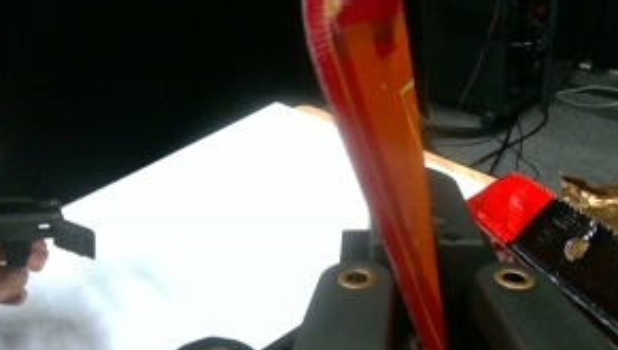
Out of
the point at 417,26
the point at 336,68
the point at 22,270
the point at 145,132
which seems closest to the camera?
the point at 336,68

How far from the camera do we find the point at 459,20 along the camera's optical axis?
149.4cm

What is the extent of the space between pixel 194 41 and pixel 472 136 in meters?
1.074

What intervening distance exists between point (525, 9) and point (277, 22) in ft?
3.192

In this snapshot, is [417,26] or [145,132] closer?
[145,132]

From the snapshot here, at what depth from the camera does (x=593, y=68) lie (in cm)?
204.7

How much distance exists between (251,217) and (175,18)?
93.8 centimetres

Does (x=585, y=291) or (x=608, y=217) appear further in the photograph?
(x=608, y=217)

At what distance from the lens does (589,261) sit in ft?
0.548

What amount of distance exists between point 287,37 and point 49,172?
33.81 inches

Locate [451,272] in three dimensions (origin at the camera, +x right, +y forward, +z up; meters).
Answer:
(0.024, 0.076, -0.017)

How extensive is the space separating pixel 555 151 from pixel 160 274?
1.532 meters

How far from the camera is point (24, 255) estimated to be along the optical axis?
42.0 centimetres

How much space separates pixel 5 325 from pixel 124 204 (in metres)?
0.196

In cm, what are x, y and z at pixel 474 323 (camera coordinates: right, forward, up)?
(2.6, 7.0, -2.4)

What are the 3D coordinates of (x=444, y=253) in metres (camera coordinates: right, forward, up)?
(0.023, 0.075, -0.013)

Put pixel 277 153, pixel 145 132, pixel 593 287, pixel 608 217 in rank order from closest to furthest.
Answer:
1. pixel 593 287
2. pixel 608 217
3. pixel 277 153
4. pixel 145 132

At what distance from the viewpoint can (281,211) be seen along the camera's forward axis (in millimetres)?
574

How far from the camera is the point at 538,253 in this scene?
0.187 m

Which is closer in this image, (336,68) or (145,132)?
(336,68)

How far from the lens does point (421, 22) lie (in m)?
1.521

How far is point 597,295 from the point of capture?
0.524 feet

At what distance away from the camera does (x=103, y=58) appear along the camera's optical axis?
3.986 ft
